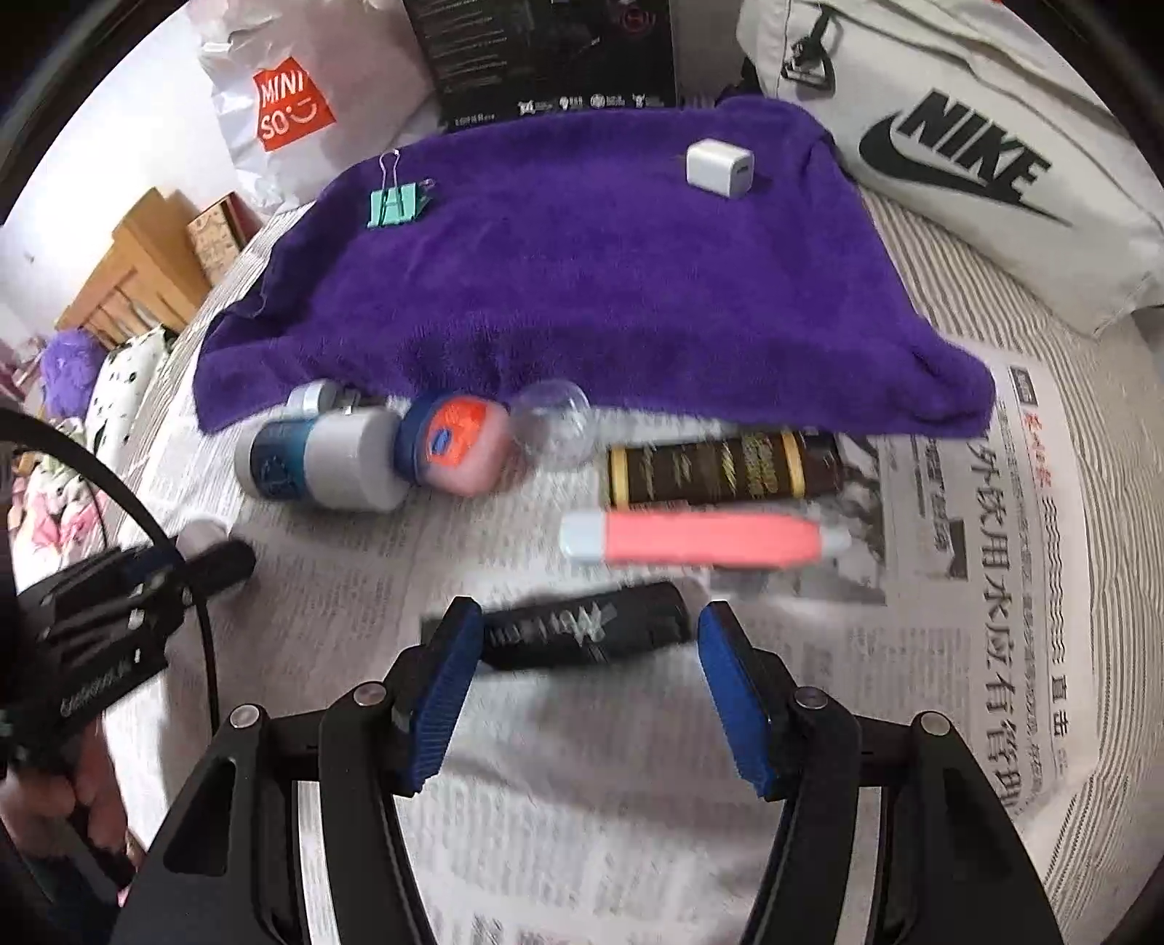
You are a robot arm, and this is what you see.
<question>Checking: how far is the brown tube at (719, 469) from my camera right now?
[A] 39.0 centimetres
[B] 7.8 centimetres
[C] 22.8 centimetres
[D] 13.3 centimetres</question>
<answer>D</answer>
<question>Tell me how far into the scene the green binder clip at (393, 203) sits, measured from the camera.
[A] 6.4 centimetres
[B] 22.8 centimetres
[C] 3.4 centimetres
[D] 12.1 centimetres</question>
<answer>B</answer>
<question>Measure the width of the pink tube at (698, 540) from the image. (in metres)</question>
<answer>0.016 metres</answer>
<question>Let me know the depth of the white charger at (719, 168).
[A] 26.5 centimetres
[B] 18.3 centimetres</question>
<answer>B</answer>
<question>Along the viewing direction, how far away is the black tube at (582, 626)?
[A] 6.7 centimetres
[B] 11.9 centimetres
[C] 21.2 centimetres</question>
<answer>B</answer>
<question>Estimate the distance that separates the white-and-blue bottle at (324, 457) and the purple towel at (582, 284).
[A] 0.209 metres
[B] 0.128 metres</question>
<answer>B</answer>
